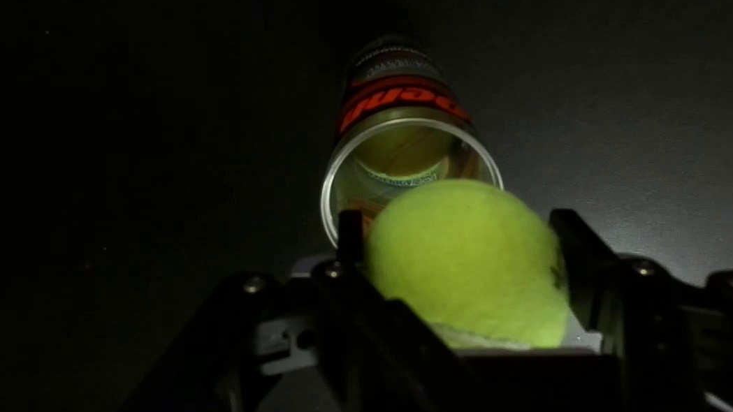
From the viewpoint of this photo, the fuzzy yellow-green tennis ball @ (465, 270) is 140 mm away.
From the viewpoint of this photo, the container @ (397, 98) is 233 mm away.
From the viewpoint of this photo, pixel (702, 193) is 450 mm away.
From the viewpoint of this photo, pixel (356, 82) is 291 mm away.
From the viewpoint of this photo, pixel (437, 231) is 147 mm away.
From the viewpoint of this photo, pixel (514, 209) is 154 mm away.
